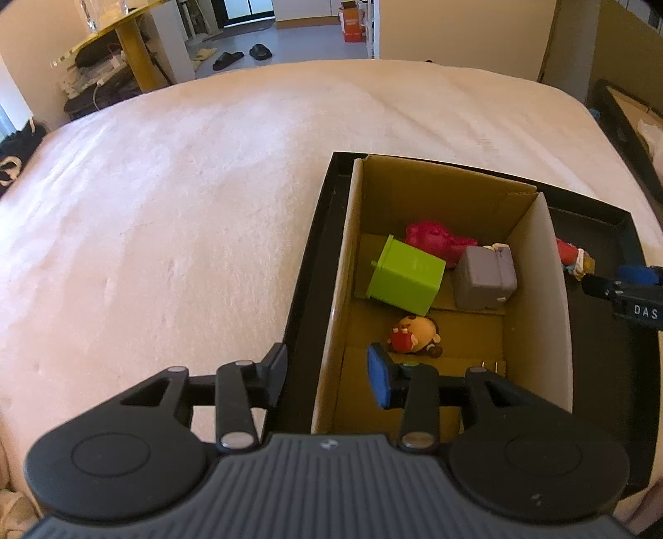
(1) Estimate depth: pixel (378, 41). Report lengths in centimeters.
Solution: 111.3
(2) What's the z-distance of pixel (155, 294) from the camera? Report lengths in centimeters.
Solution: 27.8
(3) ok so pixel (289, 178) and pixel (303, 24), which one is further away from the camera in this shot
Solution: pixel (303, 24)
